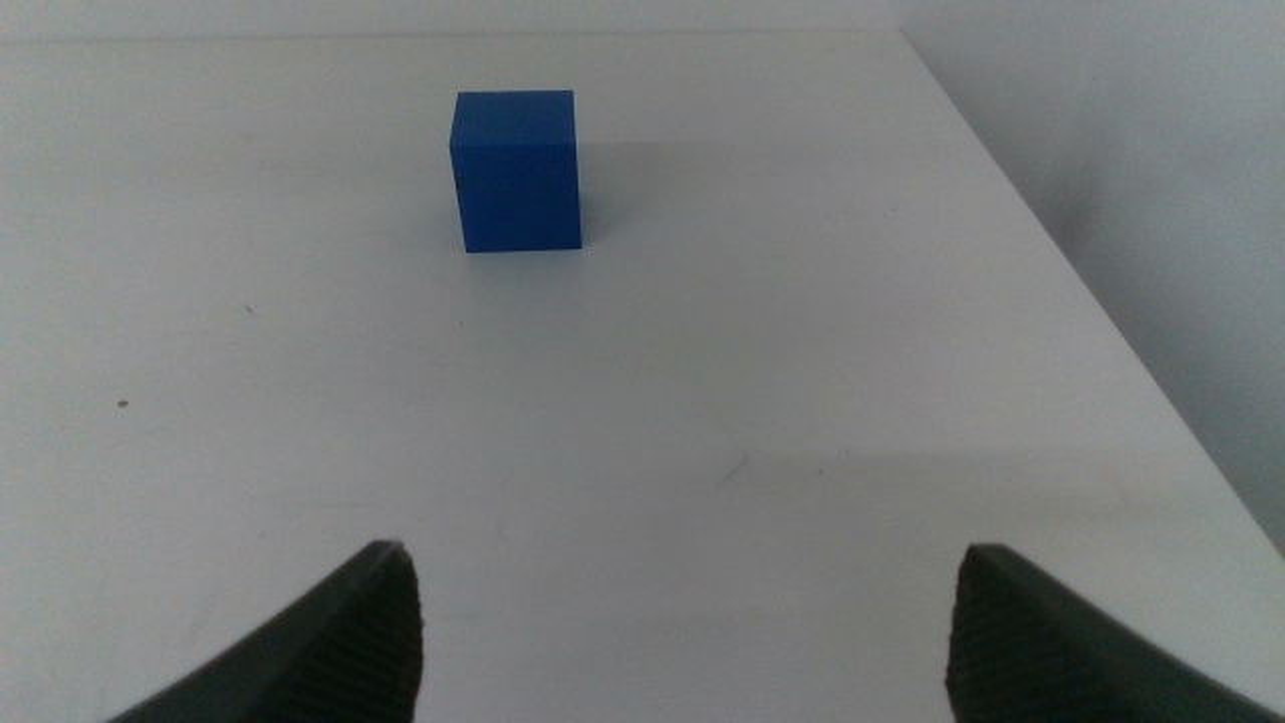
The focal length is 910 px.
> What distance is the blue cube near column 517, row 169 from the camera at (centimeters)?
Roughly 36.9 centimeters.
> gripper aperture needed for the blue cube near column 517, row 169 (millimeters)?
Roughly 50 millimeters.
